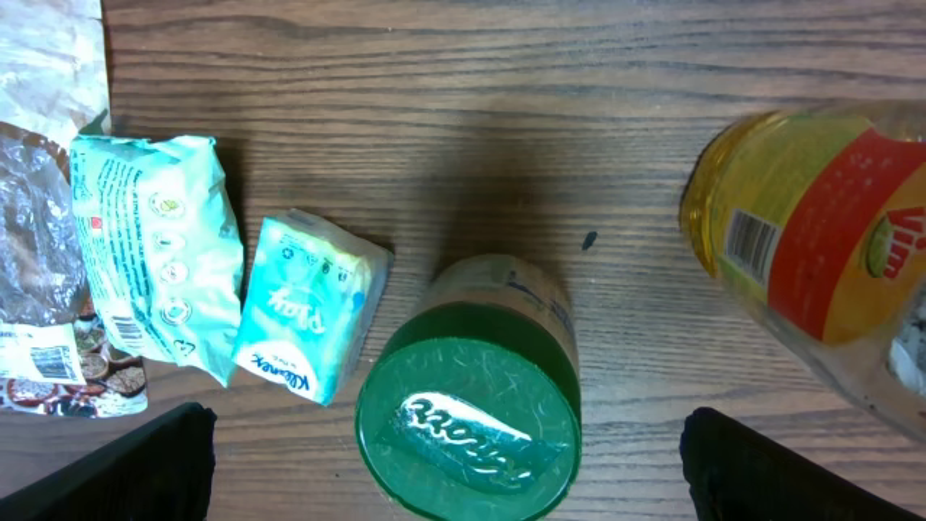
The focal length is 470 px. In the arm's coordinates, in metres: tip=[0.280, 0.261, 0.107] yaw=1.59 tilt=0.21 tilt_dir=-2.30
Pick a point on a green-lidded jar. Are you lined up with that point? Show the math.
Green-lidded jar: at (470, 420)
Where the gripper would land: (476, 360)
Offset right in the picture ≈ -0.001 m
Offset up in the picture ≈ -0.018 m
Picture right, in the arm's axes = (cos(yaw), sin(yaw)) = (cos(1.59), sin(1.59)) = (-0.019, 1.000)
Picture up, in the arm's axes = (-sin(yaw), cos(yaw)) = (-1.000, -0.019)
Move = offset right × picture right + offset up × picture up = -0.001 × (-0.019, 1.000) + (-0.018) × (-1.000, -0.019) = (0.018, -0.001) m
New position = tip + move = (0.280, 0.261) + (0.018, -0.001) = (0.298, 0.260) m
Length of the move = √(0.018² + (-0.001)²) = 0.018 m
Lined up (within 0.02 m)? 0.018 < 0.02, so yes
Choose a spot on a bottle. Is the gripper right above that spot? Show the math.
Bottle: at (802, 217)
Where the gripper would land: (476, 360)
Offset right in the picture ≈ 0.073 m
Offset up in the picture ≈ 0.040 m
Picture right, in the arm's axes = (cos(yaw), sin(yaw)) = (cos(1.59), sin(1.59)) = (-0.019, 1.000)
Picture up, in the arm's axes = (-sin(yaw), cos(yaw)) = (-1.000, -0.019)
Move = offset right × picture right + offset up × picture up = 0.073 × (-0.019, 1.000) + 0.040 × (-1.000, -0.019) = (-0.041, 0.072) m
New position = tip + move = (0.280, 0.261) + (-0.041, 0.072) = (0.239, 0.333) m
Length of the move = √((-0.041)² + 0.072²) = 0.083 m
Lined up (within 0.02 m)? 0.083 ≥ 0.02, so no
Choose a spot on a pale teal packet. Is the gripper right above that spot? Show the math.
Pale teal packet: at (162, 248)
Where the gripper would land: (476, 360)
Offset right in the picture ≈ -0.142 m
Offset up in the picture ≈ 0.008 m
Picture right, in the arm's axes = (cos(yaw), sin(yaw)) = (cos(1.59), sin(1.59)) = (-0.019, 1.000)
Picture up, in the arm's axes = (-sin(yaw), cos(yaw)) = (-1.000, -0.019)
Move = offset right × picture right + offset up × picture up = -0.142 × (-0.019, 1.000) + 0.008 × (-1.000, -0.019) = (-0.005, -0.142) m
New position = tip + move = (0.280, 0.261) + (-0.005, -0.142) = (0.275, 0.119) m
Length of the move = √((-0.005)² + (-0.142)²) = 0.142 m
Lined up (within 0.02 m)? 0.142 ≥ 0.02, so no
